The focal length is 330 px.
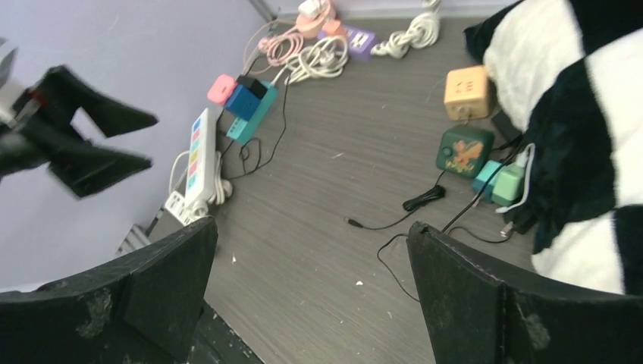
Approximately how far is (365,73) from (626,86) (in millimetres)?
466

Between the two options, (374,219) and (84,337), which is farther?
(374,219)

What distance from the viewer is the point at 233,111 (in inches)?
28.74

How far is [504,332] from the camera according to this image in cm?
7.4

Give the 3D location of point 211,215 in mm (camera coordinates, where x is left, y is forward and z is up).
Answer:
(238, 740, -67)

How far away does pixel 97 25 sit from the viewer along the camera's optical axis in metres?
0.71

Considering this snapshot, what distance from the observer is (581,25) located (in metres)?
0.30

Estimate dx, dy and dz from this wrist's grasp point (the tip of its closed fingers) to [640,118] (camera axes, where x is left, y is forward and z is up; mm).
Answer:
(-239, 88, 67)

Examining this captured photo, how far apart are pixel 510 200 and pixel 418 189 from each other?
13.7 centimetres

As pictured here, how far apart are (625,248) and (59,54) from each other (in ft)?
3.06

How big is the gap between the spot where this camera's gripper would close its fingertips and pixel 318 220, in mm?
441

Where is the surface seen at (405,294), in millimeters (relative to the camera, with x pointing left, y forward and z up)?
(-123, 460, -152)

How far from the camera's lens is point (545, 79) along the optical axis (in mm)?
329

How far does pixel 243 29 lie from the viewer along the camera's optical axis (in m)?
0.95

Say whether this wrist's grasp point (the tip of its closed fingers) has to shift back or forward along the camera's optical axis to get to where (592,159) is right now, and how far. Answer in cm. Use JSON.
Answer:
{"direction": "forward", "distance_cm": 10.7}

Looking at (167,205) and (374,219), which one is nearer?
(374,219)

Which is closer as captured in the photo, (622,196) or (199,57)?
(622,196)

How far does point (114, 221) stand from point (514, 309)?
98.7 centimetres

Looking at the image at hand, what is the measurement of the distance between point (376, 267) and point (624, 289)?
30.3cm

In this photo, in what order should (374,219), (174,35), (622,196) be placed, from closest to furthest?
(622,196)
(374,219)
(174,35)

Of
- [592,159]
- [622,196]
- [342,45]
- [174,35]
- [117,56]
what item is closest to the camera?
[622,196]

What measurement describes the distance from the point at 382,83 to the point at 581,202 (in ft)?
1.46

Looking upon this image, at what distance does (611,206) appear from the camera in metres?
0.23

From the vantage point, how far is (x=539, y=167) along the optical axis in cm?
33.3

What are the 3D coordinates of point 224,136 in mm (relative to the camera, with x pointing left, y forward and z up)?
(242, 849, 129)

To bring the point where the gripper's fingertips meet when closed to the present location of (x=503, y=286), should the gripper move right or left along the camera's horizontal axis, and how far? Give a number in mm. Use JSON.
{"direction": "right", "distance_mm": 46}

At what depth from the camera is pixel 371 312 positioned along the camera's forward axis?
475 mm
